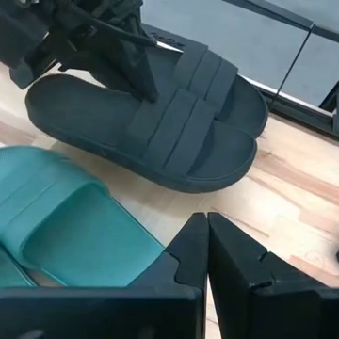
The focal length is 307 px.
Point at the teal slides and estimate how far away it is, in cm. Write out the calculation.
Position in the image: (16, 226)
Edges: (14, 258), (97, 178)
Apparent size = √((97 - 14)² + (258 - 178)²) = 115 px
Actual size ≈ 9.5 cm
Depth = focal length × actual size / apparent size = 307 × 9.5 / 115 = 25.4 cm
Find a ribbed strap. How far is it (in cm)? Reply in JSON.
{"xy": [181, 113], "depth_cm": 30.4}
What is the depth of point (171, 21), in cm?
178.9
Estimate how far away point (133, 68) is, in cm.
25.8
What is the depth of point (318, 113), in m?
0.437
